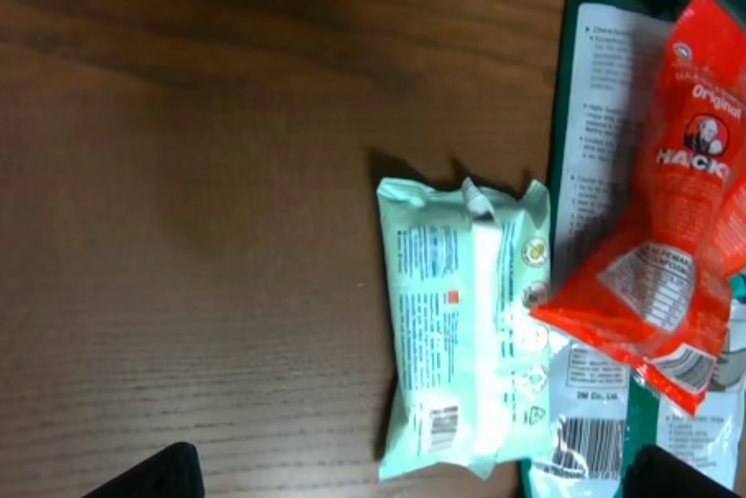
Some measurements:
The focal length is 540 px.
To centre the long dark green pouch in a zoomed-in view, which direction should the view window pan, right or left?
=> right
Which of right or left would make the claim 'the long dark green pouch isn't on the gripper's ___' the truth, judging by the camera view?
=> left
